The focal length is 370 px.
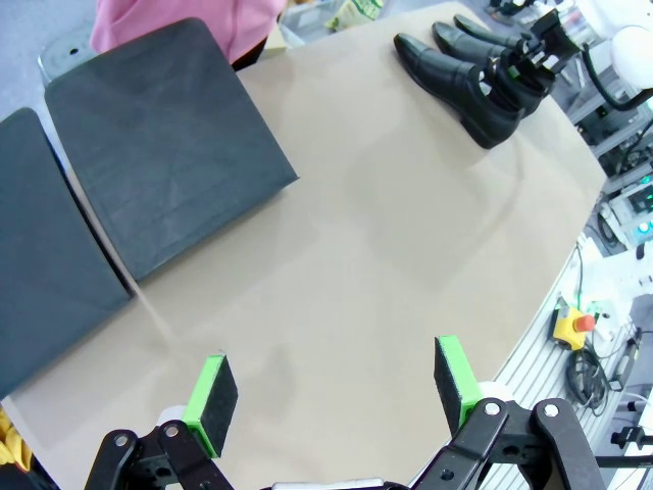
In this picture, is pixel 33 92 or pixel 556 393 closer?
pixel 556 393

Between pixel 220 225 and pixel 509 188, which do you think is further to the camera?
pixel 509 188

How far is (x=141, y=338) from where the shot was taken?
1.244 feet

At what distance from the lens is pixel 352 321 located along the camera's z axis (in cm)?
45.8

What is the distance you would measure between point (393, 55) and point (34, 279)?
0.659m

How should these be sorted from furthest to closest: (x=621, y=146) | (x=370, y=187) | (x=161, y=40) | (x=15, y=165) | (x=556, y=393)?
(x=621, y=146) → (x=556, y=393) → (x=370, y=187) → (x=161, y=40) → (x=15, y=165)

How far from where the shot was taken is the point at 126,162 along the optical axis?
1.116 ft

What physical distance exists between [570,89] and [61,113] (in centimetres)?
337.5

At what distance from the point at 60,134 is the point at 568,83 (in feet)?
11.255

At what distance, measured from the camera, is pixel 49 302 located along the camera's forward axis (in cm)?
29.2

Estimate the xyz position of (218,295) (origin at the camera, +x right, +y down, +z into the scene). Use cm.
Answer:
(-12.7, 5.2, 41.9)

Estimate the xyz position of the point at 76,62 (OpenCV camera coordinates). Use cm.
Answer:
(-93.1, -69.8, 101.8)

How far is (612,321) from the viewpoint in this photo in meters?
0.719

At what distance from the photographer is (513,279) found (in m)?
0.554

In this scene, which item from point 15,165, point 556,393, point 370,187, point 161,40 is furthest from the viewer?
point 556,393

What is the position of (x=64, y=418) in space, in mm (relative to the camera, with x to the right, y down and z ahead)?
(-306, 194, 322)

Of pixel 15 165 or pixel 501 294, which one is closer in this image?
pixel 15 165

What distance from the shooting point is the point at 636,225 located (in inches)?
83.51

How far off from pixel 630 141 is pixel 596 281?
2022 millimetres

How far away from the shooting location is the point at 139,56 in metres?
0.344

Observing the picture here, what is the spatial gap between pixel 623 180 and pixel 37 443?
3.072m

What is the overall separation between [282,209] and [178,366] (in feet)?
0.763

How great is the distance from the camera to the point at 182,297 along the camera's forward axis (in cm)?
40.6
